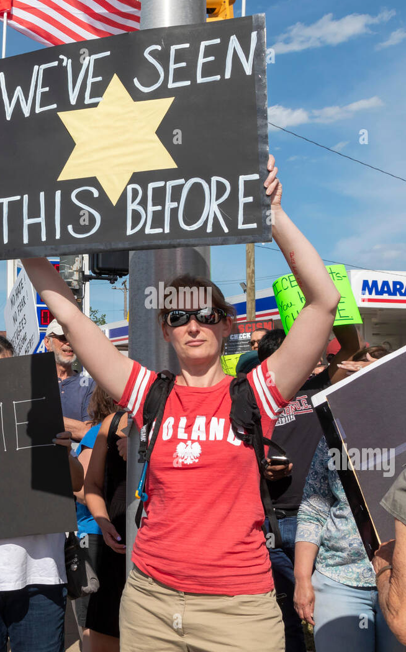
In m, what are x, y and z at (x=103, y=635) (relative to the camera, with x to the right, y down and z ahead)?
(-0.51, 1.58, 3.52)

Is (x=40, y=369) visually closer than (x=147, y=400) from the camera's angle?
No

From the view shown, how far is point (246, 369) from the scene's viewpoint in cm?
557

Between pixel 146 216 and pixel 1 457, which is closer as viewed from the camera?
pixel 146 216

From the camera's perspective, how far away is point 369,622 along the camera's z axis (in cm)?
304

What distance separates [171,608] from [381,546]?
29.1 inches

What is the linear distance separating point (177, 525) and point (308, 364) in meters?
0.72

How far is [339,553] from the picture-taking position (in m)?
3.16

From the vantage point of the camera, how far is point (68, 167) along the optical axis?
2750mm

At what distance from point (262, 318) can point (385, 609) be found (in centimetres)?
1891

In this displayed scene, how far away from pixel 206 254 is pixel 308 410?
1569mm

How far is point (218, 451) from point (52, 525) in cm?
105

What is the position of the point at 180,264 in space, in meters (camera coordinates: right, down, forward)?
(-0.10, -0.27, 3.00)

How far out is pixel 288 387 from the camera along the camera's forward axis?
96.8 inches

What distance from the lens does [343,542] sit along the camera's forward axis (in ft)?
10.4

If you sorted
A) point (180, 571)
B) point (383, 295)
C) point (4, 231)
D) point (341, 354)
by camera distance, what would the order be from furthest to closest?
point (383, 295) > point (341, 354) > point (4, 231) > point (180, 571)

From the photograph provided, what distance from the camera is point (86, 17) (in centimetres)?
695

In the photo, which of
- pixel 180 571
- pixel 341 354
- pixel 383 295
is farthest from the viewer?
pixel 383 295

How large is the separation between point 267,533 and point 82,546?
1.02 metres

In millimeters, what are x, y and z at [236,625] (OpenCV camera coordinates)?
(112, 991, 2288)

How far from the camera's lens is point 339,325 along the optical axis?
16.0 ft

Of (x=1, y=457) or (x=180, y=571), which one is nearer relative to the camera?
(x=180, y=571)

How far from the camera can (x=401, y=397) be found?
2.87m
